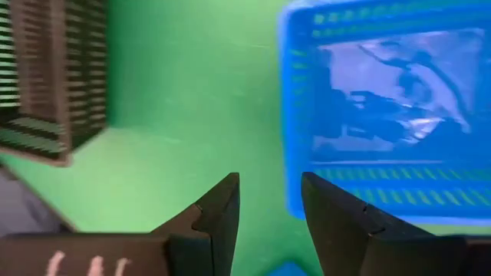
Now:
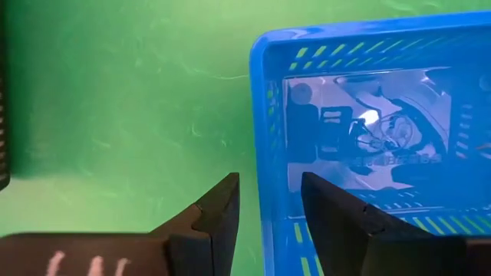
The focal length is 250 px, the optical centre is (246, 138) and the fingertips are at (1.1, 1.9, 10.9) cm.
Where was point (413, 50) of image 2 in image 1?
[432, 13]
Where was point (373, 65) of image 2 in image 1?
[394, 29]
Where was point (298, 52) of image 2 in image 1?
[318, 18]
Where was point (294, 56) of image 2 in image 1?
[314, 23]
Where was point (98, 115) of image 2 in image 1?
[167, 79]
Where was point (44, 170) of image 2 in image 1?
[130, 122]
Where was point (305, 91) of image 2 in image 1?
[330, 57]
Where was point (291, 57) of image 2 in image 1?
[312, 24]
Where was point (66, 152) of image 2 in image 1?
[144, 108]
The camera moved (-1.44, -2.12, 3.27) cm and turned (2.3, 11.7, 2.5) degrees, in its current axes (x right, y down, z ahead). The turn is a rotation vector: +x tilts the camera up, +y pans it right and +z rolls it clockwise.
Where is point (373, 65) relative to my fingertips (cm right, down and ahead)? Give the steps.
Match in image 1: (394, 29)
Lens distortion: small
Corrected for the turn = (394, 29) rotated by (-2.3, -11.7, -2.5) degrees = (326, 45)
Disparity in x = 326 - 373 = -47 px
Pixels from centre = 326 - 246 = 80 px
Depth = (focal length * move right - pixels from centre * move ahead) / disparity = (250 * (-1.44) - 80 * 3.27) / (-47) = (-360 - 261.6) / (-47) = -621.6 / (-47) = 13.2 cm
Right of the camera = (x - centre x) * depth / focal length = (373 - 246) * 13.2 / 250 = 6.7 cm
Down from the camera = (y - centre y) * depth / focal length = (65 - 138) * 13.2 / 250 = -3.9 cm
Offset = (right, down, depth) - fingertips = (6.7, -3.9, 13.2) - (1.1, 1.9, 10.9) = (5.6, -5.8, 2.3) cm
Between the fingers? no
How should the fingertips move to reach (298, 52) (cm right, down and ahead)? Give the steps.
Match in image 1: (318, 18)
Lens distortion: small
Corrected for the turn = (318, 18) rotated by (-2.3, -11.7, -2.5) degrees = (260, 32)
Disparity in x = 260 - 298 = -38 px
Pixels from centre = 260 - 246 = 14 px
Depth = (focal length * move right - pixels from centre * move ahead) / disparity = (250 * (-1.44) - 14 * 3.27) / (-38) = (-360 - 45.78) / (-38) = -405.78 / (-38) = 10.7 cm
Right of the camera = (x - centre x) * depth / focal length = (298 - 246) * 10.7 / 250 = 2.2 cm
Down from the camera = (y - centre y) * depth / focal length = (52 - 138) * 10.7 / 250 = -3.7 cm
Offset = (right, down, depth) - fingertips = (2.2, -3.7, 10.7) - (1.1, 1.9, 10.9) = (1.1, -5.6, -0.2) cm
Between the fingers? no
